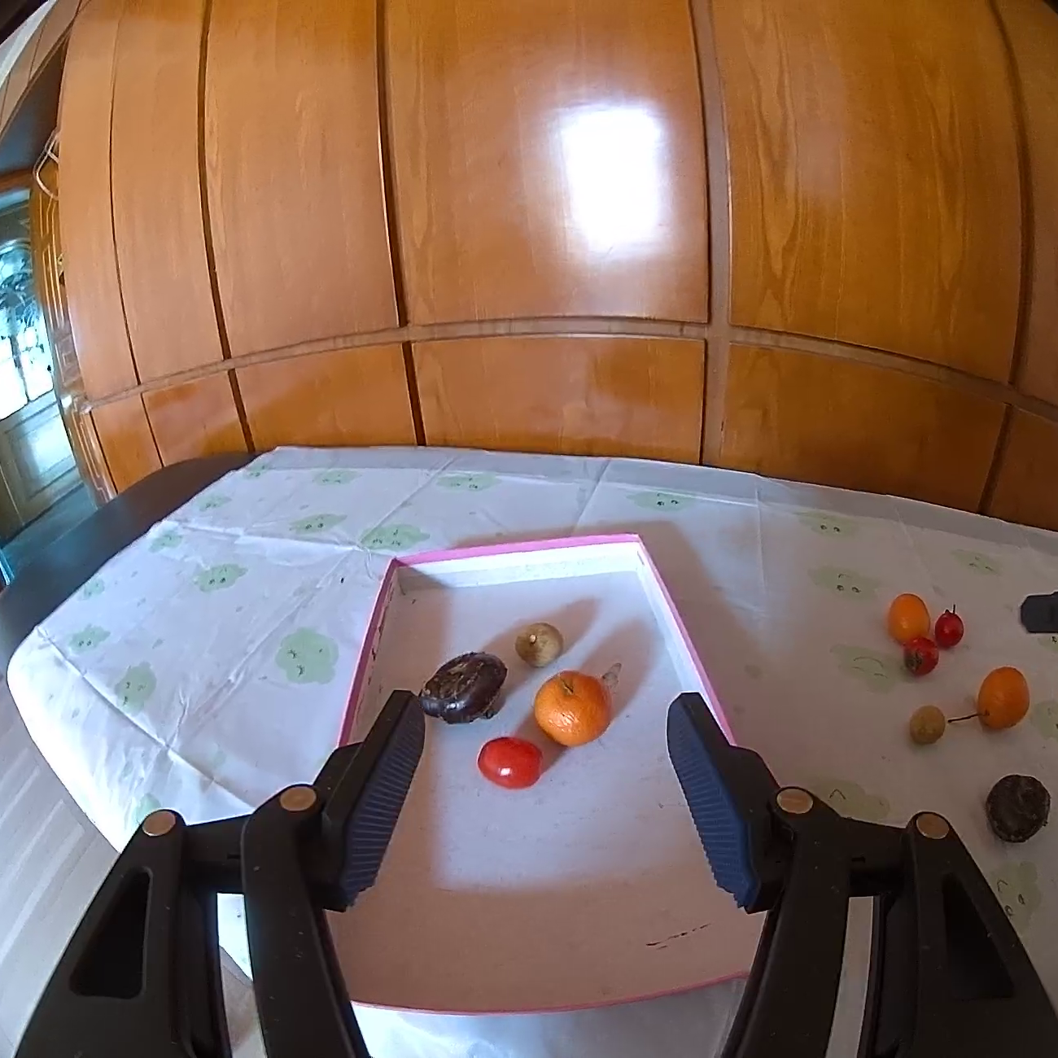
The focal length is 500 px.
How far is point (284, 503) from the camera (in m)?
0.542
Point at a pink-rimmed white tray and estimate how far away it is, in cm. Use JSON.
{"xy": [572, 890], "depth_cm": 18.6}
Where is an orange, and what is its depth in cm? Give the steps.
Pixel: (572, 706)
Opposite edges: (534, 708), (609, 708)
Apparent size = 609 - 534 = 75 px
Physical size ~ 3.8 cm
Depth = focal length * physical size / apparent size = 500 * 3.8 / 75 = 25.3 cm
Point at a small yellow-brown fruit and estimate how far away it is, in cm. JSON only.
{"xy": [540, 644], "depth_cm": 29.0}
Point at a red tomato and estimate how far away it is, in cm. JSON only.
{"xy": [509, 762], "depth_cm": 22.6}
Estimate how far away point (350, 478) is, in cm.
57.8
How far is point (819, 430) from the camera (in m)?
0.495
